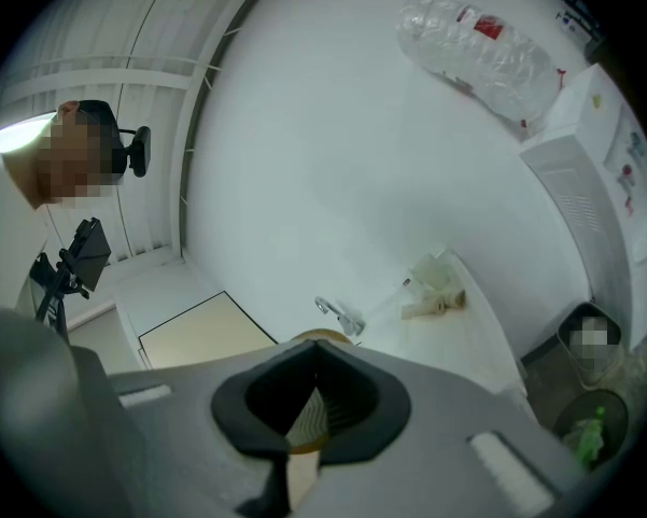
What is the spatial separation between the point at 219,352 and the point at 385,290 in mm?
1248

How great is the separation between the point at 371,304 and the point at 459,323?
0.435 metres

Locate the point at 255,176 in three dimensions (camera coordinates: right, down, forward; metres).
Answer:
(-0.368, -0.456, 0.788)

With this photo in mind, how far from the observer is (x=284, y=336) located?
113.7cm

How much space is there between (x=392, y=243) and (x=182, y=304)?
6.132 feet

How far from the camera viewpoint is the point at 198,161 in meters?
1.024

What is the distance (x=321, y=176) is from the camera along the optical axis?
628mm

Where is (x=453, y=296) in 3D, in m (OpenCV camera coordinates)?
(0.298, 0.086, 0.312)

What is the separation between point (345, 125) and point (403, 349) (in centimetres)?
80.9

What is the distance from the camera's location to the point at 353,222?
63.1 cm

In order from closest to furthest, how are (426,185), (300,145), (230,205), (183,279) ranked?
(426,185), (300,145), (230,205), (183,279)

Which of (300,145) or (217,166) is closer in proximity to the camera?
(300,145)

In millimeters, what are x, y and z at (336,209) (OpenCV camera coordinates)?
(54, -203, 647)

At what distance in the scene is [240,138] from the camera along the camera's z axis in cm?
75.4

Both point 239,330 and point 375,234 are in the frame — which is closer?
point 375,234

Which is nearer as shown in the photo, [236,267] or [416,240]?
[416,240]

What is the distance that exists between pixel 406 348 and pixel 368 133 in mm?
731

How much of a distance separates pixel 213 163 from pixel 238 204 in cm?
43.6

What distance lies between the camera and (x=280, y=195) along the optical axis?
2.469 ft

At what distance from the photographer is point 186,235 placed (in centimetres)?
153.0

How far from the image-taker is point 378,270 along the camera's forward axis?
644mm

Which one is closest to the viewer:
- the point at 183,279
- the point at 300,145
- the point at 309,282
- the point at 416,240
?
the point at 416,240

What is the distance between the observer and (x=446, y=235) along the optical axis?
483 millimetres
